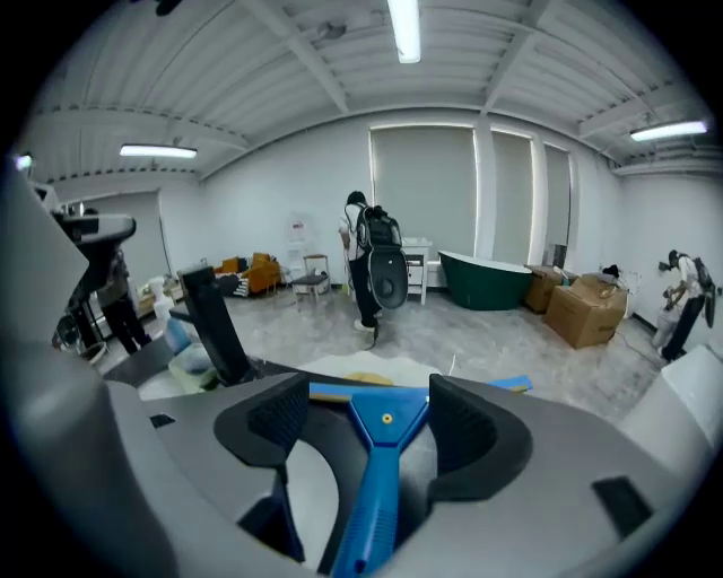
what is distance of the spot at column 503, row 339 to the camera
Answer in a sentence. In this image, the depth of the spot at column 503, row 339 is roughly 150.6 centimetres.
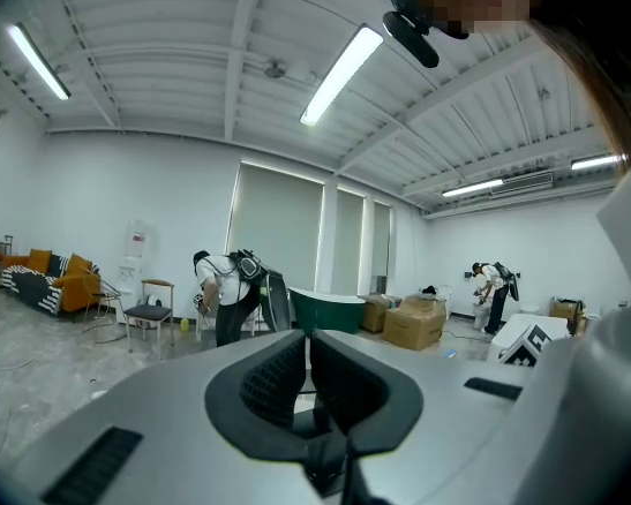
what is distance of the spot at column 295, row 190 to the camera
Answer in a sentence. In this image, the depth of the spot at column 295, row 190 is roughly 343.1 centimetres.
